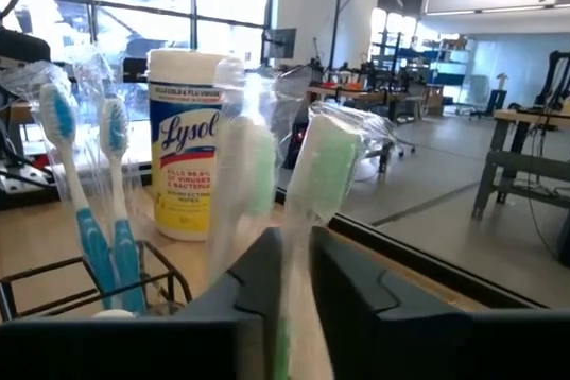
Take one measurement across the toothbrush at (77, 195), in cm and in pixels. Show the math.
Actual size: about 10.6 cm
Edge pixels: (49, 83), (101, 291)
Size in pixels = sqrt((101 - 49)^2 + (291 - 83)^2) = 214 px
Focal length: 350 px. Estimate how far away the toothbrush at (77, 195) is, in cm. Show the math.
Depth = focal length * actual size / size in pixels = 350 * 10.6 / 214 = 17.3 cm
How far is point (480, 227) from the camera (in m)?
2.433
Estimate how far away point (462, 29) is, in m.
5.070
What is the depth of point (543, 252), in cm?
215.6
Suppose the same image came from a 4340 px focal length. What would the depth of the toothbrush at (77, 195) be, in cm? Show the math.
Depth = focal length * actual size / size in pixels = 4340 * 10.6 / 214 = 215.0 cm
